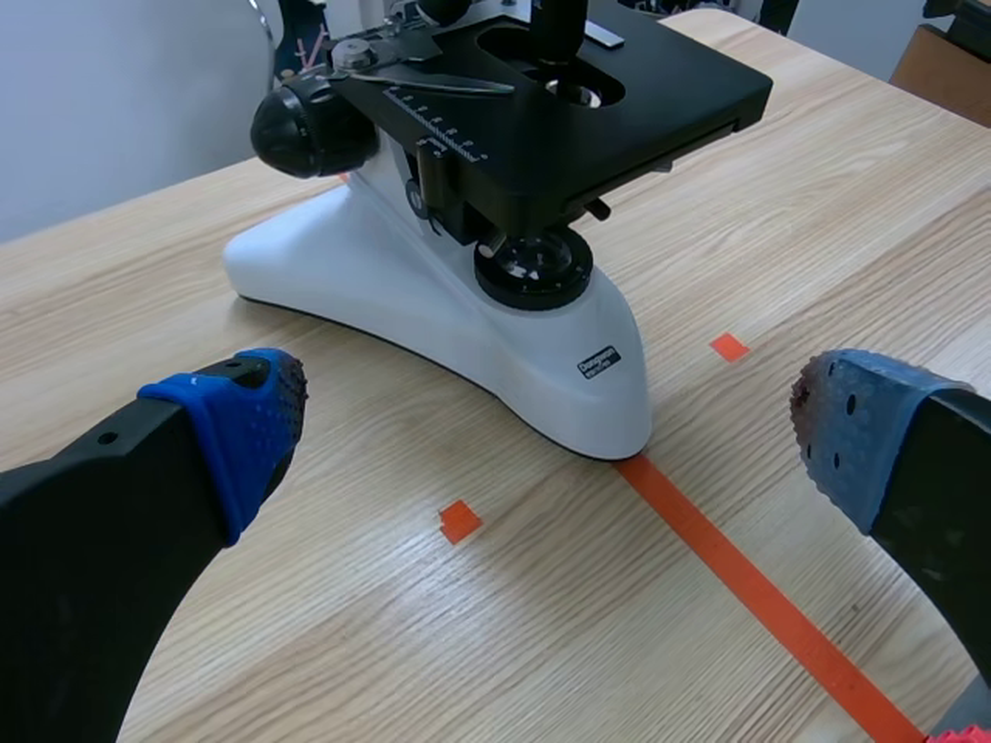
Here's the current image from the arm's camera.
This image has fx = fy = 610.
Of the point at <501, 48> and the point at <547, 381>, the point at <547, 381> is lower.
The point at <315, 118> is 14.7 cm above the table.
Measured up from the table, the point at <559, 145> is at 18.5 cm.
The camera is 30.6 cm above the table.
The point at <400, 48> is 18.9 cm above the table.
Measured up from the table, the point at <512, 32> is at 18.7 cm.
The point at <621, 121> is 18.6 cm above the table.
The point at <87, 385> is 0.0 cm above the table.
